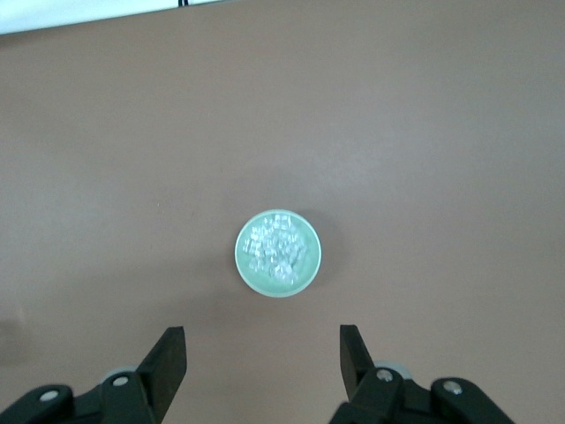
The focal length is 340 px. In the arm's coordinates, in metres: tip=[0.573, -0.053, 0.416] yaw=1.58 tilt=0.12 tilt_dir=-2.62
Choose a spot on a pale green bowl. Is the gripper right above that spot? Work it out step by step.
Pale green bowl: pixel (258, 280)
Going straight down, the gripper lands at: (290, 248)
Error right in the picture ≈ -0.053 m
Error up in the picture ≈ -0.052 m
Picture right, in the arm's axes = (cos(yaw), sin(yaw)) = (cos(1.58), sin(1.58)) = (-0.009, 1.000)
Picture up, in the arm's axes = (-sin(yaw), cos(yaw)) = (-1.000, -0.009)
Move = error right × picture right + error up × picture up = -0.053 × (-0.009, 1.000) + (-0.052) × (-1.000, -0.009) = (0.052, -0.053) m
Target = tip + move = (0.573, -0.053) + (0.052, -0.053) = (0.625, -0.106) m
Length of the move = √(0.052² + (-0.053)²) = 0.074 m
Lined up (within 0.02 m)? 0.074 ≥ 0.02, so no
